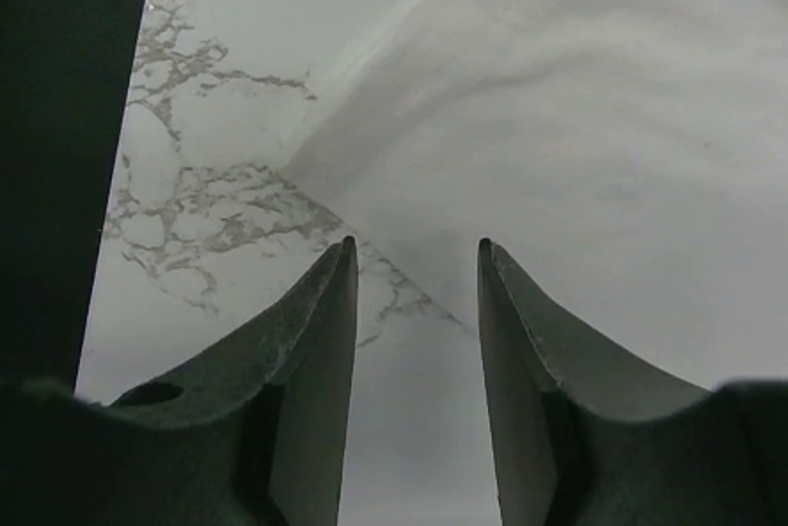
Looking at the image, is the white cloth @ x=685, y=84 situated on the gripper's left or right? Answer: Right, I think.
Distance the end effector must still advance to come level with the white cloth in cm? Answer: About 4.7 cm along the axis.
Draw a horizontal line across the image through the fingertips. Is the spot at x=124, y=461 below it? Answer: Yes.
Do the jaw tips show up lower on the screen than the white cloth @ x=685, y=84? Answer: Yes.
